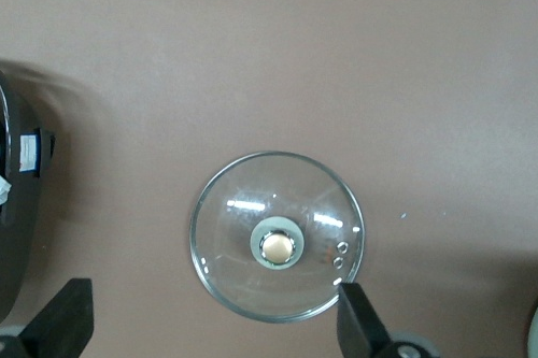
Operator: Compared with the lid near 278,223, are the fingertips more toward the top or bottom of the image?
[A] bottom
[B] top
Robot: A
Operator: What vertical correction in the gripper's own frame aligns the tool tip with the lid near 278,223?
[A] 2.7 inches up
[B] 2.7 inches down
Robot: B
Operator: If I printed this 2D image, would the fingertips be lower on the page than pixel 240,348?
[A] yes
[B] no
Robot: B
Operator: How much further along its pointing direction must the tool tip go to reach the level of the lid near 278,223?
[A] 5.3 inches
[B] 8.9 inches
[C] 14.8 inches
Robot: C
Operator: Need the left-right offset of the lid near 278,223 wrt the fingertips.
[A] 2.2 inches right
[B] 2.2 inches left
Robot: A
